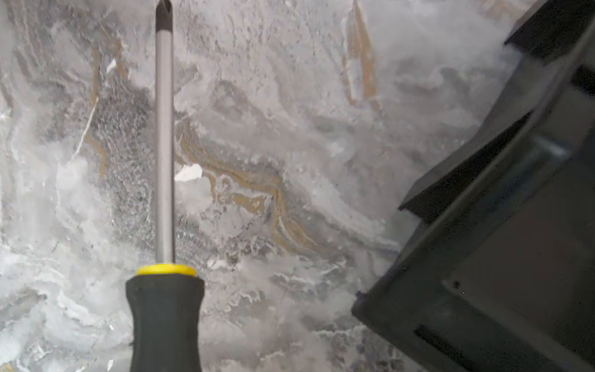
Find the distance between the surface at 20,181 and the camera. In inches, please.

Approximately 6.1in.

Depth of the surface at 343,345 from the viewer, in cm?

Estimated at 16.3cm.

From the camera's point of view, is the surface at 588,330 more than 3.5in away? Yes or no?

Yes

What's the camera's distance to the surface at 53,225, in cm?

Around 15.1cm.

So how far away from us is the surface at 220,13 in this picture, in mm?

Around 204mm.

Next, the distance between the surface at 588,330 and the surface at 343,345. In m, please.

Best guess: 0.088m.

